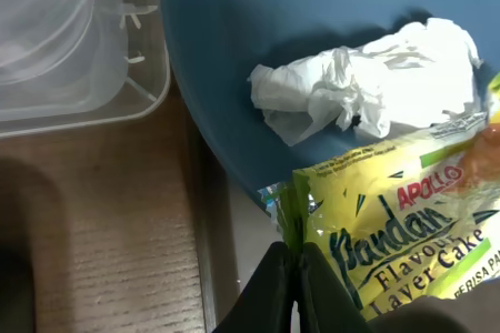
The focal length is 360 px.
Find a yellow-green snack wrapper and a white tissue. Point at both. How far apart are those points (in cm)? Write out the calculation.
Yellow-green snack wrapper: at (427, 210), depth: about 10.7 cm
White tissue: at (397, 81), depth: about 13.7 cm
Gap across the image: about 4.3 cm
Depth gap = 13.7 - 10.7 = 3.0 cm
Distance = sqrt(gap across the image^2 + depth gap^2) = sqrt(4.3^2 + 3.0^2) = 5.2 cm
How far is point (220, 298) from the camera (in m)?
0.151
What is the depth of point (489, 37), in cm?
18.4
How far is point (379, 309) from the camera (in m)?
0.091
